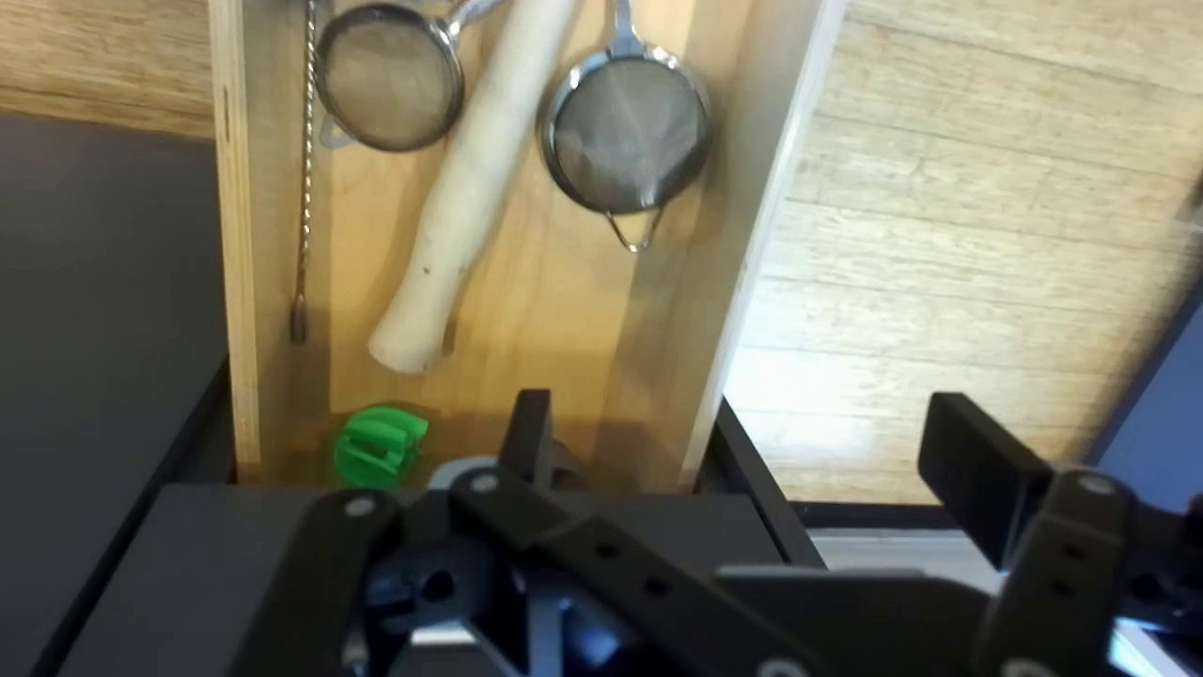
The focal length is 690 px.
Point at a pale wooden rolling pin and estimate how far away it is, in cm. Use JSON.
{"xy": [461, 210], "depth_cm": 37.5}
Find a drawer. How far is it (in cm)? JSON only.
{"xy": [590, 321], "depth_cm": 47.0}
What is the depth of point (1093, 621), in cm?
7.9
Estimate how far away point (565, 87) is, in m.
0.38
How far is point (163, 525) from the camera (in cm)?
31.5
